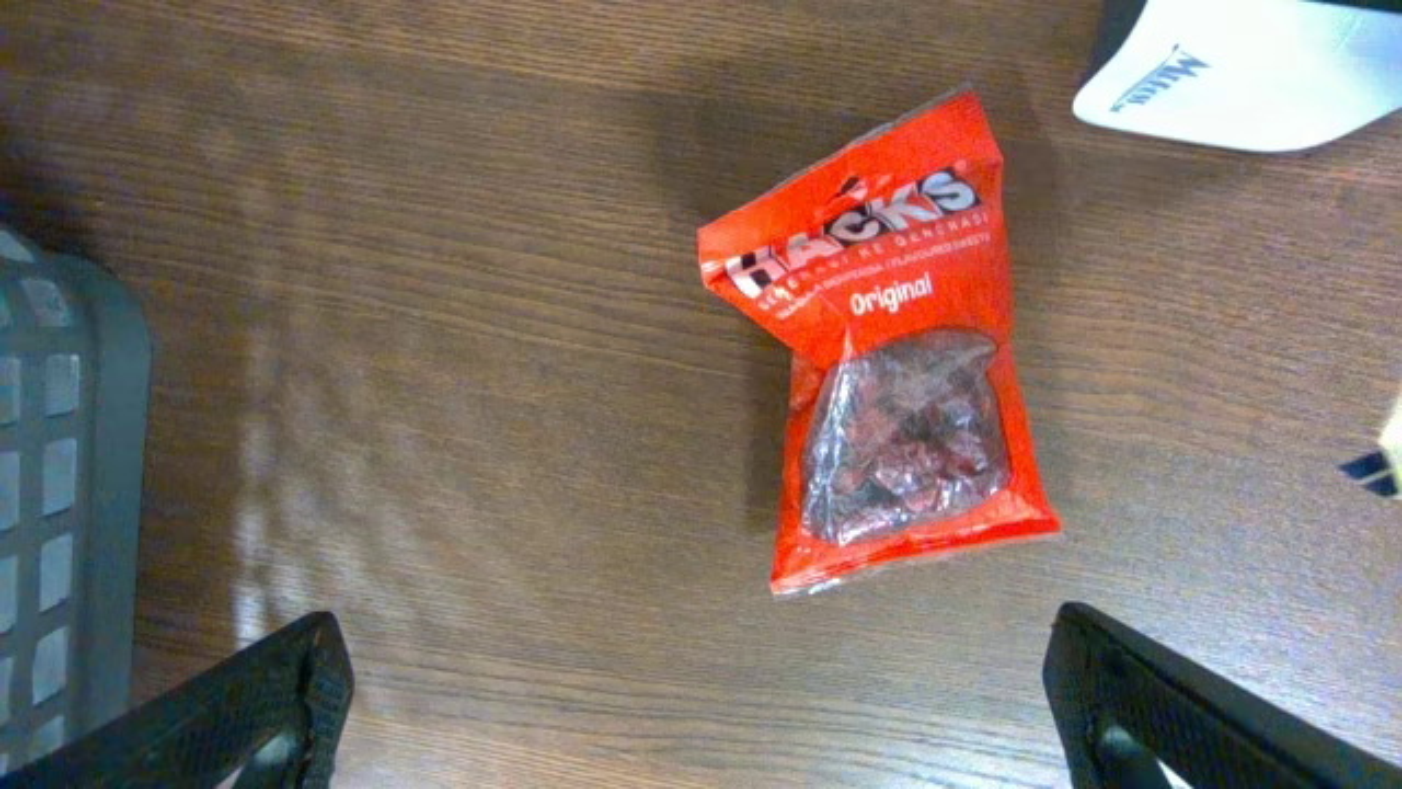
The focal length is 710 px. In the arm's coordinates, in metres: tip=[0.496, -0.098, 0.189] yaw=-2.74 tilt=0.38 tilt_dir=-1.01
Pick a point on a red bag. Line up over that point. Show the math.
Red bag: at (859, 259)
Spot straight below the gripper: (729, 440)
Error right in the picture ≈ 0.041 m
Error up in the picture ≈ 0.066 m
Picture right, in the arm's axes = (cos(yaw), sin(yaw)) = (cos(-2.74), sin(-2.74)) = (-0.920, -0.391)
Picture up, in the arm's axes = (-sin(yaw), cos(yaw)) = (0.391, -0.920)
Move = error right × picture right + error up × picture up = 0.041 × (-0.920, -0.391) + 0.066 × (0.391, -0.920) = (-0.012, -0.077) m
Target = tip + move = (0.496, -0.098) + (-0.012, -0.077) = (0.484, -0.175) m
Length of the move = √((-0.012)² + (-0.077)²) = 0.078 m
Already lined up (within 0.02 m)? 0.078 ≥ 0.02, so no
